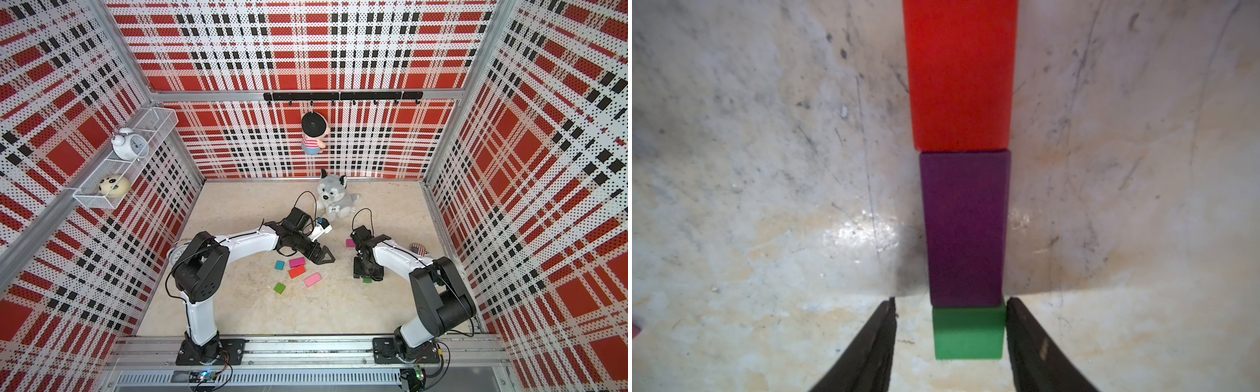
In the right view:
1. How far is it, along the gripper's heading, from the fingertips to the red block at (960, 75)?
0.6 cm.
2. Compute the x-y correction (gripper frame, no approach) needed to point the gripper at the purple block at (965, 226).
Right: 0.6 cm; up: 4.3 cm.
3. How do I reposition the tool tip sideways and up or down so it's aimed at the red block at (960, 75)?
Right: 0.3 cm; up: 8.8 cm.
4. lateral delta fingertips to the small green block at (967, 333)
Right: 0.9 cm.
